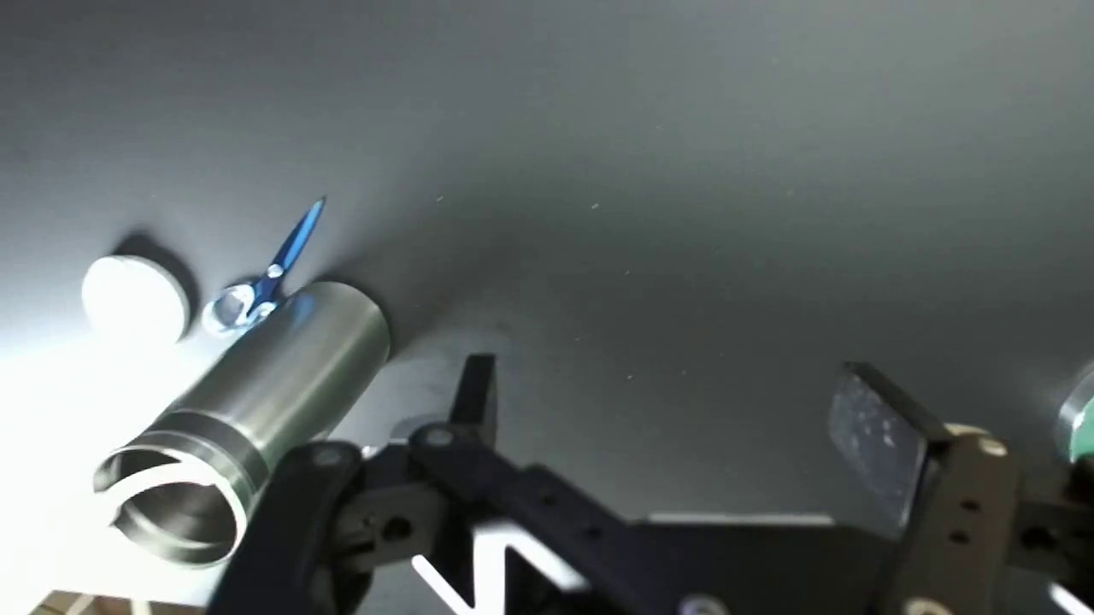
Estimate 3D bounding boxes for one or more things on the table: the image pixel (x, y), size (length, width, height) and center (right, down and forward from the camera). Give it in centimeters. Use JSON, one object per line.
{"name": "white round lid", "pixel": [129, 299], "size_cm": [8.7, 7.7, 1.6], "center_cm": [-35.4, -0.7, 54.5]}

